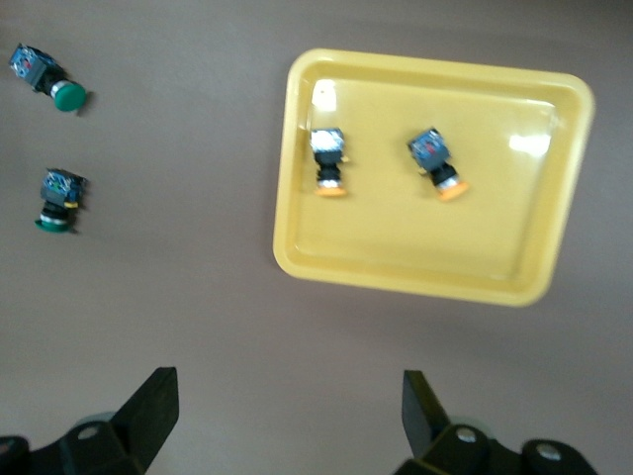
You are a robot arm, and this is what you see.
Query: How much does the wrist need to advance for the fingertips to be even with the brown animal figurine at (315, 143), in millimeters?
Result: not found
Query: Give a pixel on the tray, and its distance along the optical axis in millimeters.
Result: (415, 281), 474 millimeters
